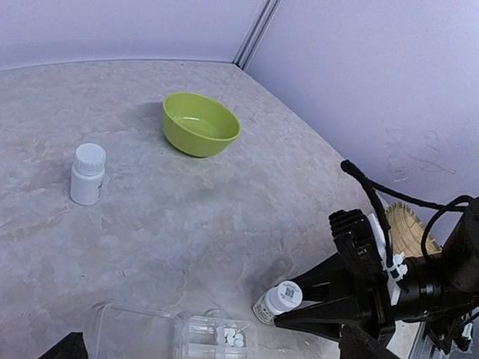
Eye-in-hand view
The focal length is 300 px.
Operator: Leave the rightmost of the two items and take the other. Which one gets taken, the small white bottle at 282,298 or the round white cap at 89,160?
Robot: the round white cap
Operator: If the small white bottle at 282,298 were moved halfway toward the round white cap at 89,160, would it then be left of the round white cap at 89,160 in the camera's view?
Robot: no
